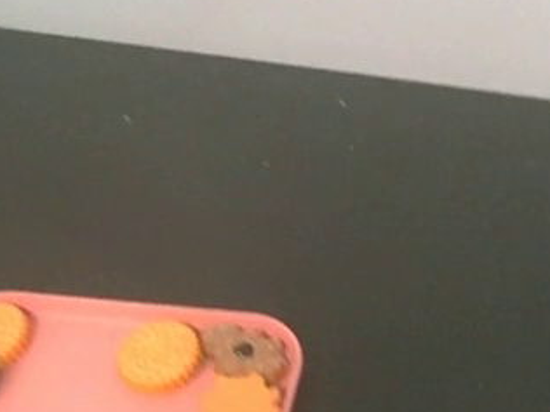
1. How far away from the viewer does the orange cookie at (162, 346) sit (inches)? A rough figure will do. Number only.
16
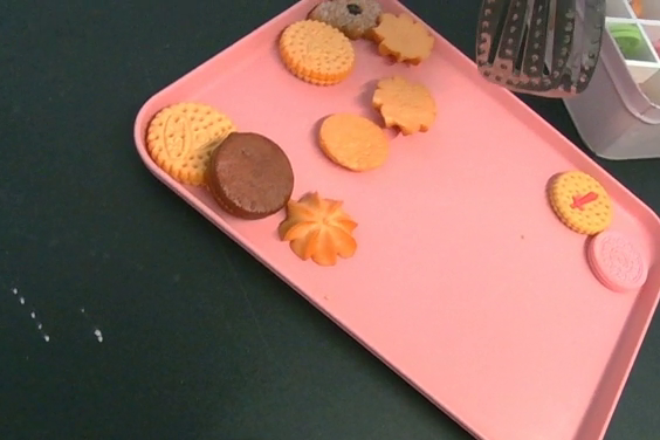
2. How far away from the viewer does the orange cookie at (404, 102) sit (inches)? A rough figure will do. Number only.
13
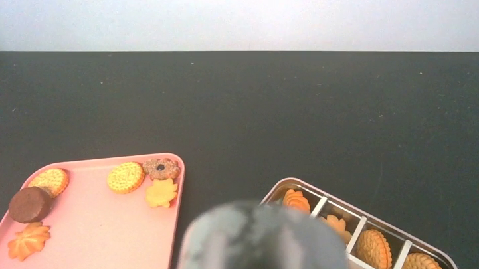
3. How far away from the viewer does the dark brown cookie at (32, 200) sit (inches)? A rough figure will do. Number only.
14
